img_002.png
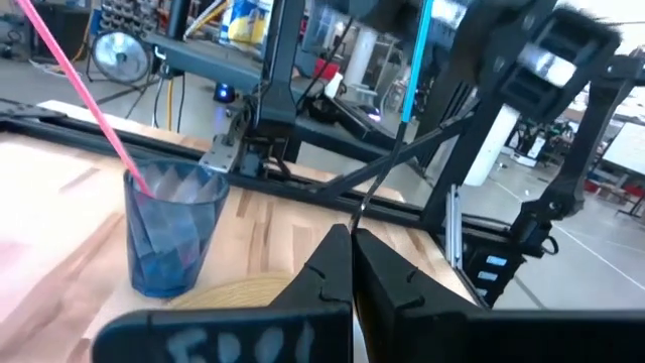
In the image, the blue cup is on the left.
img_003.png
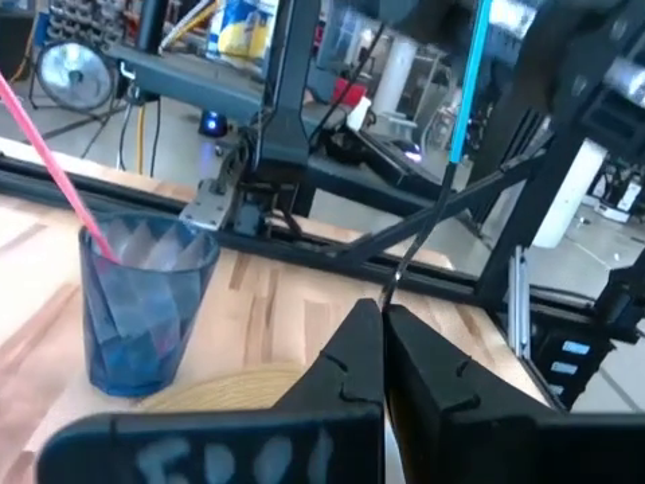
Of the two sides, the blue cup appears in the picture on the left.
